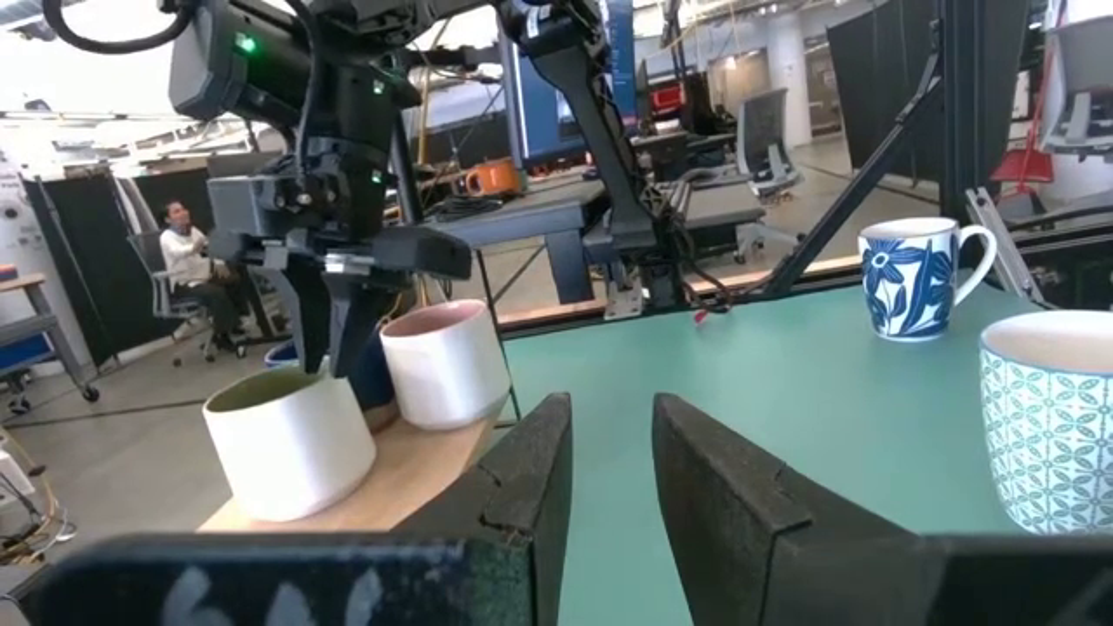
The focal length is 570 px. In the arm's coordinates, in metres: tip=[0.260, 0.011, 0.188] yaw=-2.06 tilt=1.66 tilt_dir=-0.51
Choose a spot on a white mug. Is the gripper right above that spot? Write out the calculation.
White mug: at (446, 362)
Spot straight below the gripper: below the picture
Gap right in the picture ≈ -0.123 m
Gap up in the picture ≈ 0.329 m
Picture right, in the arm's axes = (cos(yaw), sin(yaw)) = (cos(-2.06), sin(-2.06)) = (-0.470, -0.883)
Picture up, in the arm's axes = (-sin(yaw), cos(yaw)) = (0.883, -0.470)
Move = gap right * picture right + gap up * picture up = -0.123 * (-0.470, -0.883) + 0.329 * (0.883, -0.470) = (0.348, -0.046) m
New position = tip + move = (0.260, 0.011) + (0.348, -0.046) = (0.608, -0.035) m
Distance to move = sqrt(0.348^2 + (-0.046)^2) = 0.351 m
Lined up (within 0.02 m)? 0.351 >= 0.02, so no
